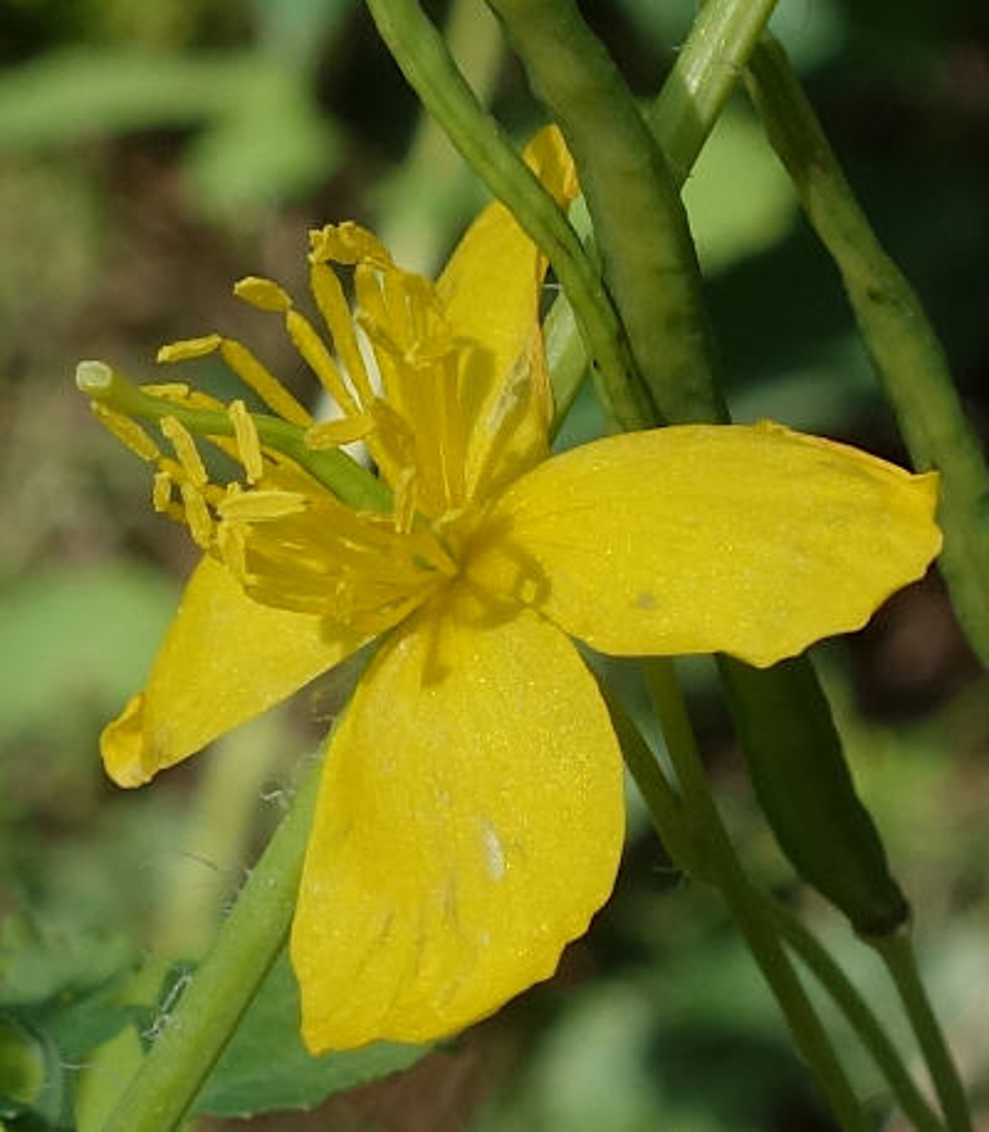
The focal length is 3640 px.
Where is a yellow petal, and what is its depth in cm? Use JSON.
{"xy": [708, 540], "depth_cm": 8.6}
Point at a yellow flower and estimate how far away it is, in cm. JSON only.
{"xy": [475, 609], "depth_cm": 9.1}
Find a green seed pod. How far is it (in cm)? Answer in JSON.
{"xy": [812, 792], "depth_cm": 9.0}
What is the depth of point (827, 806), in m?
0.090
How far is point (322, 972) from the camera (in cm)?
8.5
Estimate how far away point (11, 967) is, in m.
0.101
